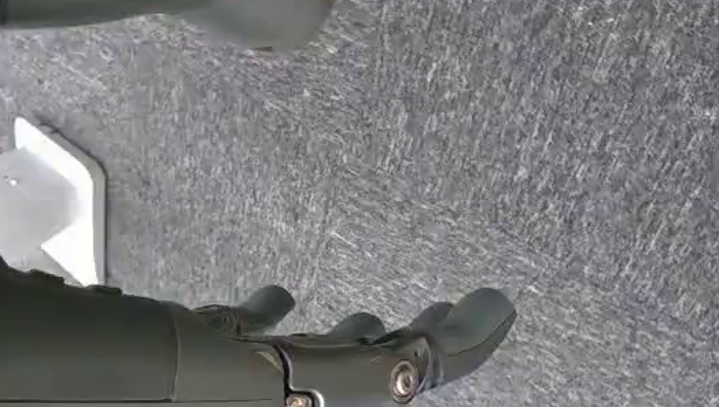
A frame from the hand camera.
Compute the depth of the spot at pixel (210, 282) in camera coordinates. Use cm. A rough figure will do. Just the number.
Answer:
107
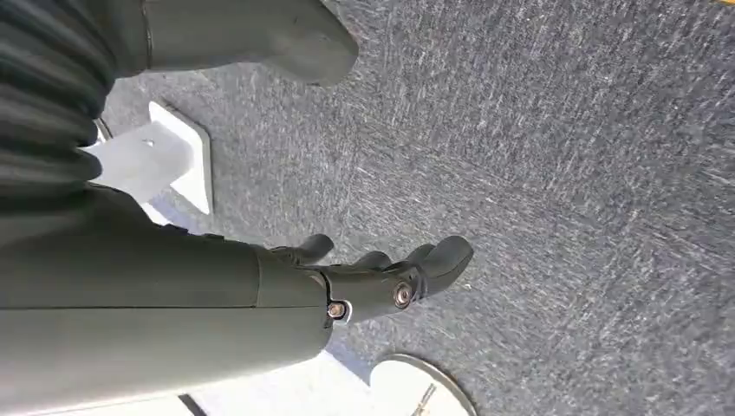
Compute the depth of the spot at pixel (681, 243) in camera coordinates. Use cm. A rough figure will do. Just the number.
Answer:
54
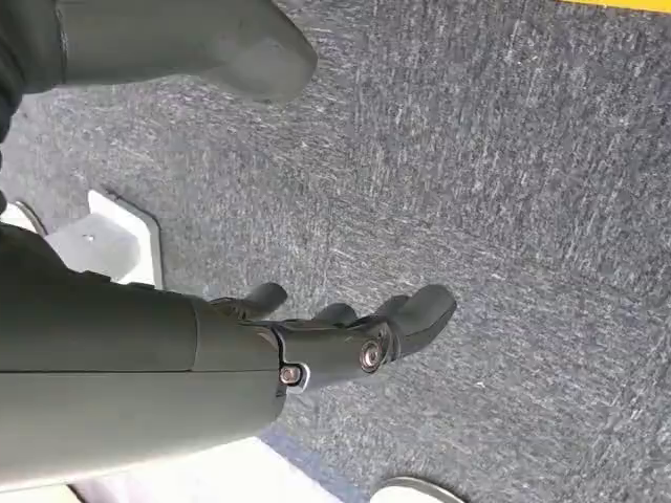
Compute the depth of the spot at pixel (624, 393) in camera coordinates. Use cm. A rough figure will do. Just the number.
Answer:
64
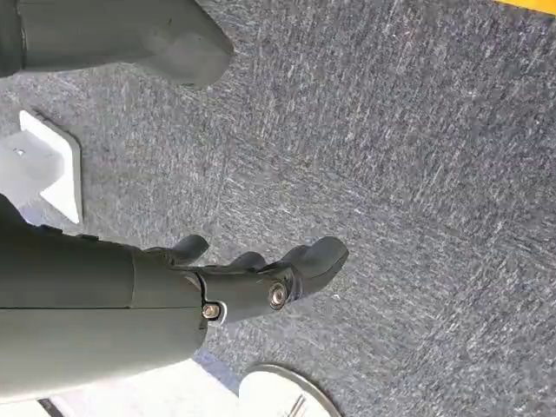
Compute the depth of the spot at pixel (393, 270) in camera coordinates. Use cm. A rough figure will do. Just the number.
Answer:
72
